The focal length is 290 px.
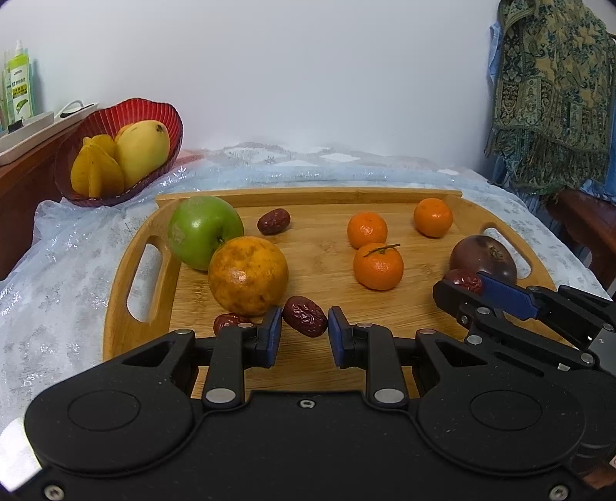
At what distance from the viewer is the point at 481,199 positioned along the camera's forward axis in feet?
1.364

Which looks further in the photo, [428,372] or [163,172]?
[163,172]

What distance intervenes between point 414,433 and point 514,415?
0.080ft

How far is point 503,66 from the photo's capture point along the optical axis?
466 mm

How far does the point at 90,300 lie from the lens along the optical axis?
0.192 metres

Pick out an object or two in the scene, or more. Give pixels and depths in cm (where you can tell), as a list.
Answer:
- green apple (204, 231): 19.2 cm
- red date (305, 322): 14.7 cm
- patterned shawl (554, 93)
- shiny blue-white cloth (58, 270)
- red bowl (112, 123): 37.5 cm
- dark purple fruit (485, 256): 19.2 cm

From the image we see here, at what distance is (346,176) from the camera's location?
409 mm

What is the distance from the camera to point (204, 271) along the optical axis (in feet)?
0.728

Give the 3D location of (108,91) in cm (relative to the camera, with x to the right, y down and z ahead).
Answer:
(-43.1, -32.8, 44.9)

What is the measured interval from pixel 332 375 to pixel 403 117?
59.2 cm

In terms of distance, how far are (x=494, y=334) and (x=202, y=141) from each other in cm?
60.8

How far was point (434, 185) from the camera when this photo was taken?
43.3 centimetres

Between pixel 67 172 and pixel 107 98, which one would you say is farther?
pixel 107 98

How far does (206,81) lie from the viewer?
489 millimetres

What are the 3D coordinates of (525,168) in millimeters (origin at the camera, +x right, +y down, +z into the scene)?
(492, -165, 492)

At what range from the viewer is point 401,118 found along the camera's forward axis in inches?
22.99

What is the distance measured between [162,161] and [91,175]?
0.099 meters

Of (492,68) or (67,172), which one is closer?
(67,172)
